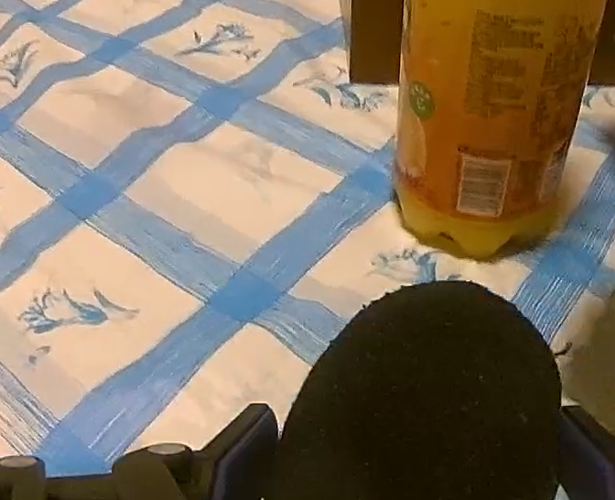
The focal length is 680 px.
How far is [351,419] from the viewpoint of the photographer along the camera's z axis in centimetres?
12.8

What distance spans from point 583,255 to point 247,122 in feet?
0.683

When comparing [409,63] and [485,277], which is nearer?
[409,63]

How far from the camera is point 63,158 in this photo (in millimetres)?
386

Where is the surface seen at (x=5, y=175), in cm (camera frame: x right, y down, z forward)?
(-18.2, -4.4, 37.9)

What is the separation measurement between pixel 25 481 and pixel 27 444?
19.1 cm

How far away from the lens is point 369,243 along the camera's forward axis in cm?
33.4

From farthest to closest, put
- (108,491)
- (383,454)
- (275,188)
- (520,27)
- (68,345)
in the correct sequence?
1. (275,188)
2. (68,345)
3. (520,27)
4. (383,454)
5. (108,491)

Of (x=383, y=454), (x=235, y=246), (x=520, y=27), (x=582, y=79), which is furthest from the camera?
(x=235, y=246)

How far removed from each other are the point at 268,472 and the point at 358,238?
0.212 meters

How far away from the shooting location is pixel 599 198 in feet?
1.158

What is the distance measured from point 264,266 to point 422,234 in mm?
79

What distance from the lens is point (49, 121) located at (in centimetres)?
41.4

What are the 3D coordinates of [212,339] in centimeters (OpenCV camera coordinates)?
(-4.2, 3.8, 29.4)

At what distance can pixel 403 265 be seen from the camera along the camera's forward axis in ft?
1.054

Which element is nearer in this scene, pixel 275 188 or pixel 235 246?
pixel 235 246

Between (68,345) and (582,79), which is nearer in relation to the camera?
(582,79)

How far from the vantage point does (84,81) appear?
17.57 inches

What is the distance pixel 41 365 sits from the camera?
28.5cm

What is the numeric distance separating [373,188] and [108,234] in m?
0.141

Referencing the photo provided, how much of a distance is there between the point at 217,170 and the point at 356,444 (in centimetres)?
26.8

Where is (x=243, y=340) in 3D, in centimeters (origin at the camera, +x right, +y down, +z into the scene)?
(-2.8, 3.9, 29.4)

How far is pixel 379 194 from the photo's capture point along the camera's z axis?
0.358 metres
